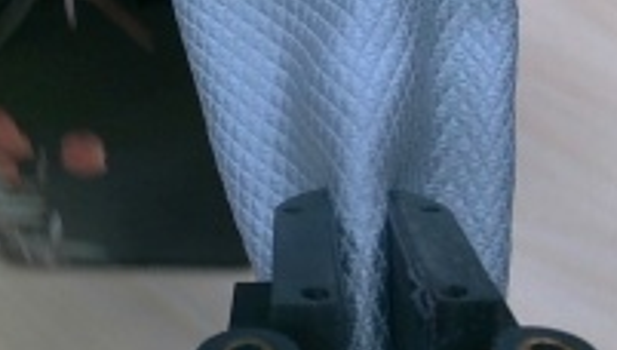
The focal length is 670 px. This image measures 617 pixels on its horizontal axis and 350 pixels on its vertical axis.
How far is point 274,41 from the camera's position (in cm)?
10.8

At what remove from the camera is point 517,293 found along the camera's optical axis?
0.293 m

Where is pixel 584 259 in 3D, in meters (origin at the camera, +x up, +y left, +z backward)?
(-0.038, -0.125, -0.302)

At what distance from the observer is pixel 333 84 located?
0.329ft

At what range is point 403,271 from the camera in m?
0.085

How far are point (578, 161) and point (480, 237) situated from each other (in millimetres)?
237

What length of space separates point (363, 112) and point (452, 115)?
0.019 metres

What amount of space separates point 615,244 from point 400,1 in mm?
248

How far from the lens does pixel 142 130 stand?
0.229 metres

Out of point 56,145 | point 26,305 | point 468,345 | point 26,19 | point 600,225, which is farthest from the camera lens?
point 600,225

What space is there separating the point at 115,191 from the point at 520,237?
18.0cm

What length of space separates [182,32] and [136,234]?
17.7cm

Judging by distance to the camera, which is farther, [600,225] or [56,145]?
[600,225]

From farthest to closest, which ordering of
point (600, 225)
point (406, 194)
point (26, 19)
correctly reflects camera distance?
point (600, 225) → point (26, 19) → point (406, 194)

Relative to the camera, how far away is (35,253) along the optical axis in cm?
28.6

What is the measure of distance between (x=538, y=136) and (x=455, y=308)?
28.0 cm

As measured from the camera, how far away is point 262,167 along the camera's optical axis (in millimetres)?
107

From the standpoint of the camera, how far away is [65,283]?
293mm

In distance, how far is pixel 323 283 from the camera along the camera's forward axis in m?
0.078

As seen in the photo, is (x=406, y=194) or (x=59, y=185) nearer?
(x=406, y=194)

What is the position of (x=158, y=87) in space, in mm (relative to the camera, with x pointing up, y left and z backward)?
(28, 48, -215)

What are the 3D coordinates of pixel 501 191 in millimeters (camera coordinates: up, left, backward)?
(-3, -33, -116)

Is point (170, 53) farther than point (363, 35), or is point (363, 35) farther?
point (170, 53)
